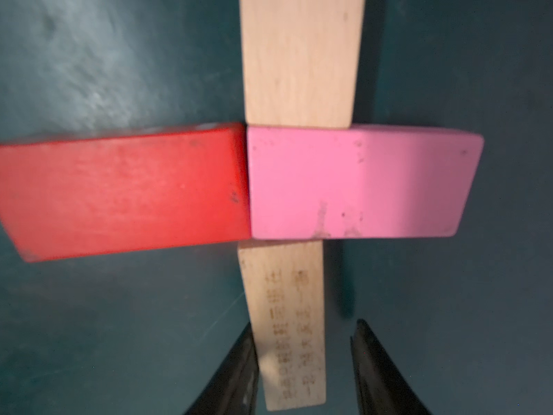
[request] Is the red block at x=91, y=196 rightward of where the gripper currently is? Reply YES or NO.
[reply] NO
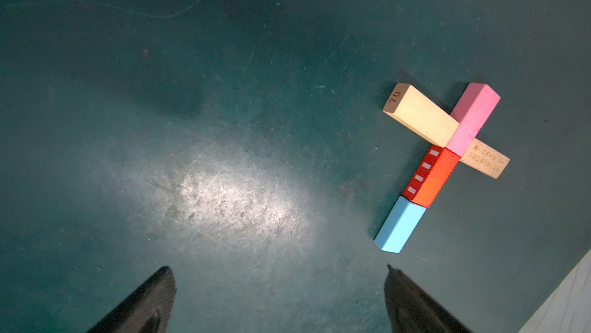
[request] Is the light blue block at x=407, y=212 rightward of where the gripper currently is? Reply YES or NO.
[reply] YES
